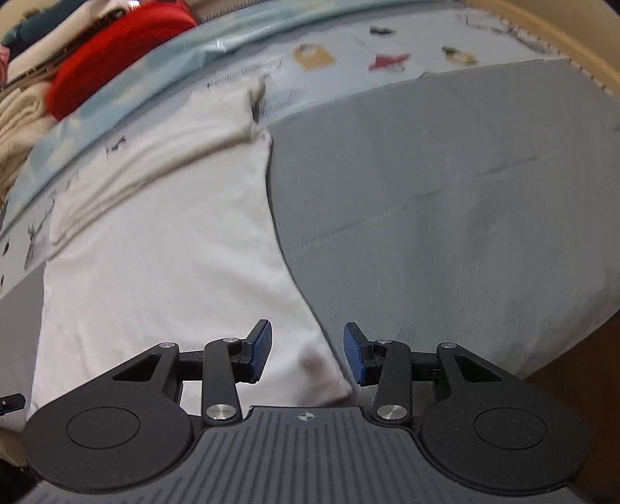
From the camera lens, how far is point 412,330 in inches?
7.87

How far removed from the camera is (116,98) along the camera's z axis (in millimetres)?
626

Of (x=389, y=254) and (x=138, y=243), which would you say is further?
(x=138, y=243)

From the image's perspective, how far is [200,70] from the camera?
1.863ft

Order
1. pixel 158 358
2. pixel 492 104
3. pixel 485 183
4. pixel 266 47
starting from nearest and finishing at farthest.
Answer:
pixel 158 358, pixel 485 183, pixel 492 104, pixel 266 47

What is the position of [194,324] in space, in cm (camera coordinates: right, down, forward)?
(-10.1, 5.8, 25.0)

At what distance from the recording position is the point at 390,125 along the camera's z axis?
0.994 feet

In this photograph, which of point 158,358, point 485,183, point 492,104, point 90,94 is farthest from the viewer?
point 90,94

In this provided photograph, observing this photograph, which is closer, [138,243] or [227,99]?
[138,243]

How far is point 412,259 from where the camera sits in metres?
0.225

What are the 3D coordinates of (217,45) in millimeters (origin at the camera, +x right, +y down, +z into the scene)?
(-219, -538, 559)

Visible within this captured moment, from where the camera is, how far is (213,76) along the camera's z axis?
518 millimetres

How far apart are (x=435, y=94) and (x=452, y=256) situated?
9.62 inches

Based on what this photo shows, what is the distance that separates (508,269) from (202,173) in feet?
1.144

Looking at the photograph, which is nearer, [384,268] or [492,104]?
[384,268]

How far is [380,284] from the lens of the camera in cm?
22.4

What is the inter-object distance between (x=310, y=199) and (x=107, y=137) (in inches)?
25.10

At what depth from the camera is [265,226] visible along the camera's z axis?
0.280 m

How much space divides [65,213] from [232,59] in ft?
1.639

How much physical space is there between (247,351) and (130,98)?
818mm

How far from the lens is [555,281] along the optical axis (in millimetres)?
176

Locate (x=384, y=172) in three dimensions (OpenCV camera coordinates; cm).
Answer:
(7.9, -8.7, 27.3)

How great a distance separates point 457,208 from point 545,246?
0.092m
